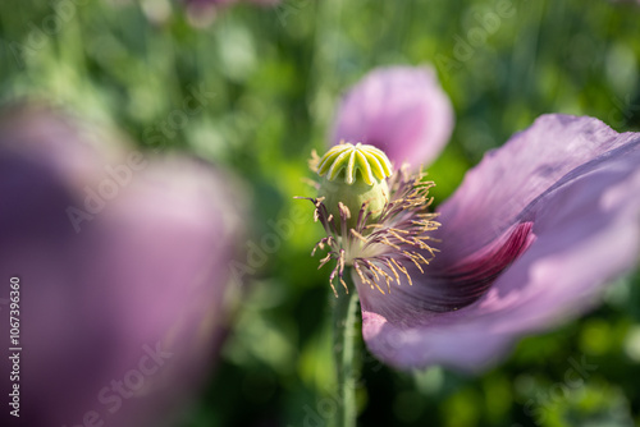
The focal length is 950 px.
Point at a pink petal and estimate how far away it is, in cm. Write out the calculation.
Location: (397, 114)
Endpoints: (338, 109), (452, 118)
Apparent size = √((452 - 338)² + (118 - 109)²) = 114 px
Real size ≈ 3.0 cm
Depth = focal length · real size / apparent size = 950 · 3.0 / 114 = 25.0 cm
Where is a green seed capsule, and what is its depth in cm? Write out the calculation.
Location: (355, 179)
Endpoints: (338, 145), (373, 219)
Apparent size = √((373 - 338)² + (219 - 145)²) = 82 px
Real size ≈ 1.8 cm
Depth = focal length · real size / apparent size = 950 · 1.8 / 82 = 20.9 cm
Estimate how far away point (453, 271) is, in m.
0.223
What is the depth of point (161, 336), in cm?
13.4
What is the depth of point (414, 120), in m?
0.248
